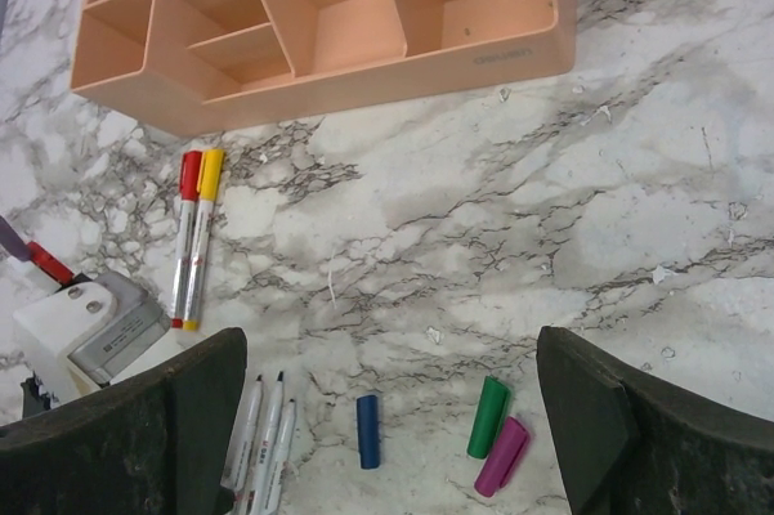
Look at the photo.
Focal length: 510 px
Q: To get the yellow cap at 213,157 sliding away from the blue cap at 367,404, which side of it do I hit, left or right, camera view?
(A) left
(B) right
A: B
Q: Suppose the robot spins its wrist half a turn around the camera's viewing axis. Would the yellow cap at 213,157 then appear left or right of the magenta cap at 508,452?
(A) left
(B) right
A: B
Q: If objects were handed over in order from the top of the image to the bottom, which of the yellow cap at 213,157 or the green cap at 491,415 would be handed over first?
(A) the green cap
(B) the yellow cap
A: B
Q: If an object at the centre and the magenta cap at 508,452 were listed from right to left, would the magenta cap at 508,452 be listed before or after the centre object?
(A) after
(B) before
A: B
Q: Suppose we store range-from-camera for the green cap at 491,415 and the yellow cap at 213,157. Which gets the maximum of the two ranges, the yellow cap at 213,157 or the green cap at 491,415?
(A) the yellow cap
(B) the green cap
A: A
